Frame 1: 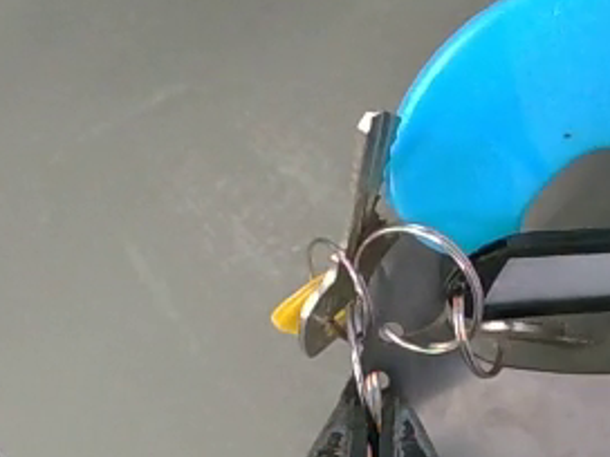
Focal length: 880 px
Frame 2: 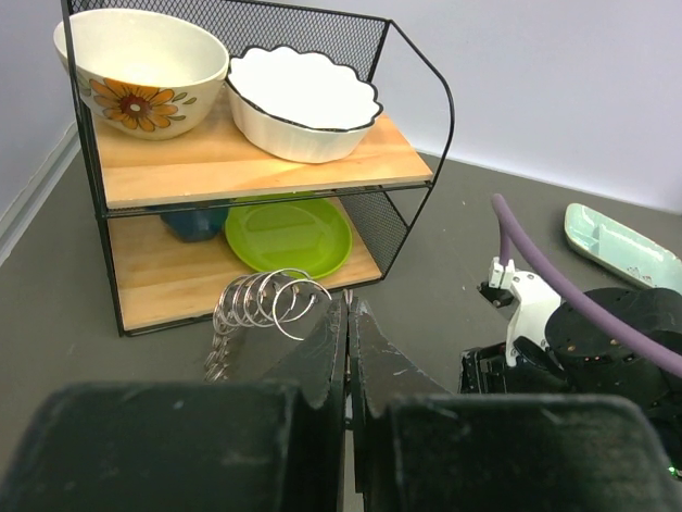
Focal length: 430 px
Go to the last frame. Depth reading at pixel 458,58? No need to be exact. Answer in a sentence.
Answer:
The estimated depth of pixel 458,58 from the camera is 665 millimeters.
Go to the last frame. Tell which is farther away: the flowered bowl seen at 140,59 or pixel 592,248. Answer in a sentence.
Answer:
Of the flowered bowl seen at 140,59 and pixel 592,248, the one farther from the camera is pixel 592,248.
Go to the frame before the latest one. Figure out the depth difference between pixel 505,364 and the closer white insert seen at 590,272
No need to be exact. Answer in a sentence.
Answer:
Along the optical axis, pixel 505,364 is offset behind the white insert seen at 590,272 by 59 millimeters.
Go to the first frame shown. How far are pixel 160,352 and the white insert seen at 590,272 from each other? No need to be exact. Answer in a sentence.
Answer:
The segment joining pixel 160,352 and the white insert seen at 590,272 has a length of 134 millimeters.
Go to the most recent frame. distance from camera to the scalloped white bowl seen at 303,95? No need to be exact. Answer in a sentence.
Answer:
The camera depth at the scalloped white bowl seen at 303,95 is 373 millimeters.
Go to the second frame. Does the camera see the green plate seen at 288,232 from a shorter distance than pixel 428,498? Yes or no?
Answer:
No.
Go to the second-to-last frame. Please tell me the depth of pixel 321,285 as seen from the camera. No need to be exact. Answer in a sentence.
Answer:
From where the picture was taken, pixel 321,285 is about 138 millimeters away.
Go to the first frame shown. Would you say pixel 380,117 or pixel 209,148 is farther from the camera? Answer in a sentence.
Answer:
In terms of distance to the camera, between pixel 380,117 and pixel 209,148 the larger belongs to pixel 209,148.
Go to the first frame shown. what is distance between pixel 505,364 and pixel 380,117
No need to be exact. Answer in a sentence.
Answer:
From pixel 505,364 to pixel 380,117 it is 88 millimeters.
